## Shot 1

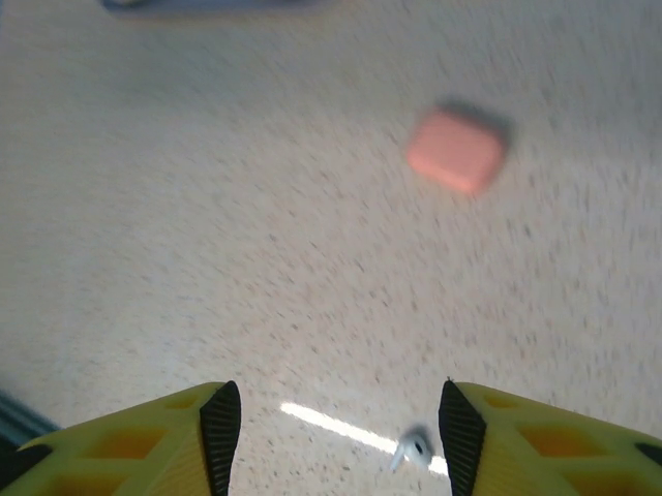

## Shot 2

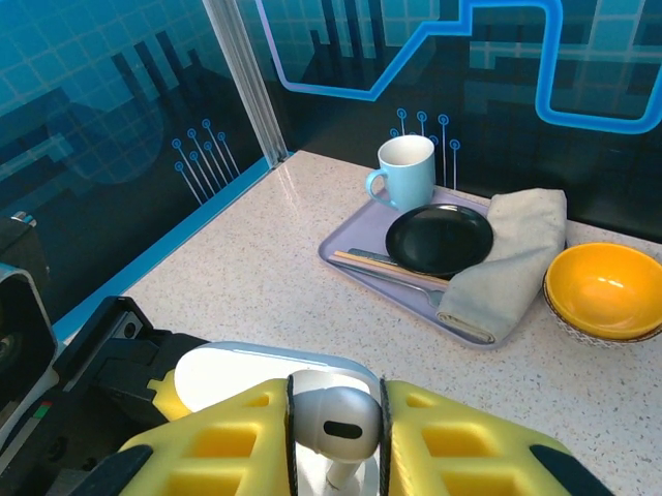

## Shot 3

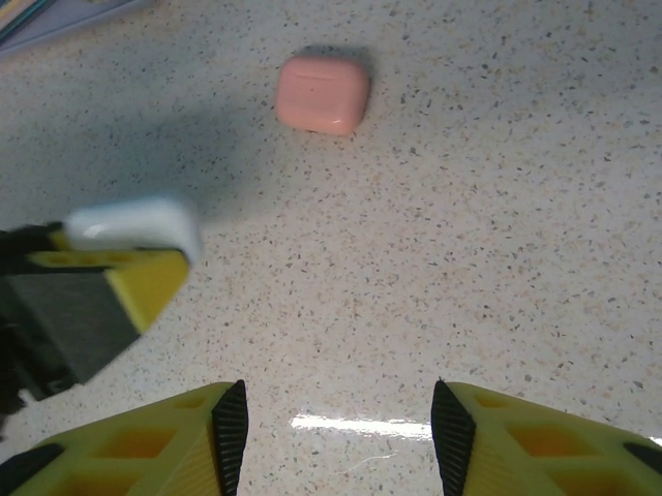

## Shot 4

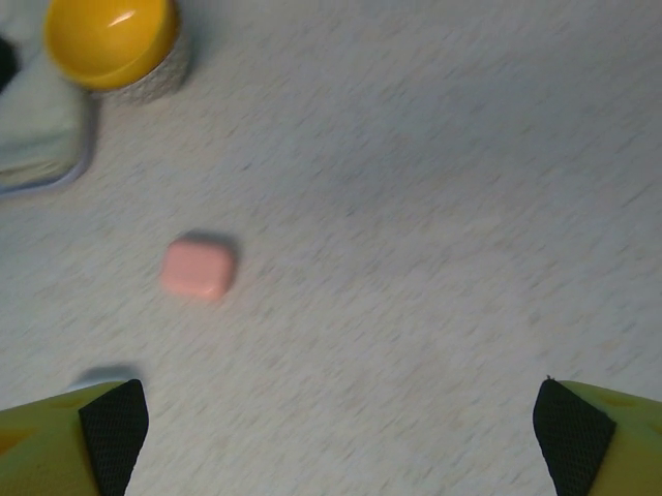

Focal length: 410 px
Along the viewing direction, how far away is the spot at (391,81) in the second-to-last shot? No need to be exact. about 10 in
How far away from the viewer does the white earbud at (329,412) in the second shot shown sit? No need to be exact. about 3 in
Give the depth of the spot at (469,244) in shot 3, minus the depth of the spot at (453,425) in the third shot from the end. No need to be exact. 6 in
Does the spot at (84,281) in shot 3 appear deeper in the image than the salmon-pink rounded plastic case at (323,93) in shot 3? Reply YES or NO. NO
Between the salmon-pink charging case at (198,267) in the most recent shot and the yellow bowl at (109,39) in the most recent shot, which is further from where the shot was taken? the yellow bowl
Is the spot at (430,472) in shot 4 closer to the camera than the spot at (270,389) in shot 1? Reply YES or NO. YES
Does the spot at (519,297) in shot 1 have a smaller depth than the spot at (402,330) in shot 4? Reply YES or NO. YES
